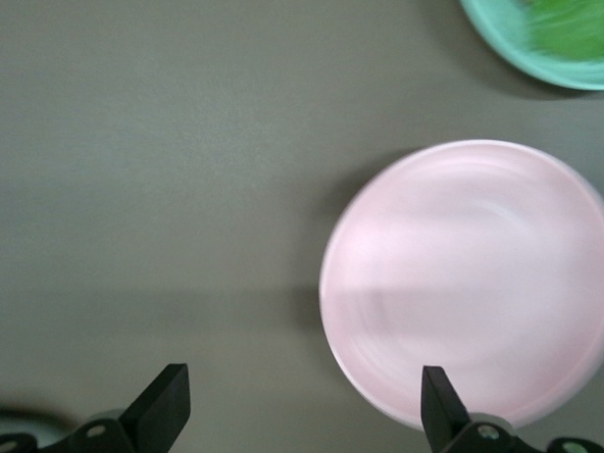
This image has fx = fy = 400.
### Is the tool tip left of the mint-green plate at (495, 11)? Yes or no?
yes

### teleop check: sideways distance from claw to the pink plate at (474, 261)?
111 millimeters right

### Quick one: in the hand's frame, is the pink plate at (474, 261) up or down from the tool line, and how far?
37 millimeters up

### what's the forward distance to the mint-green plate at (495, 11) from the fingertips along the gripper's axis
88 millimeters

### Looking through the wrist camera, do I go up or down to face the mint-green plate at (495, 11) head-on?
up

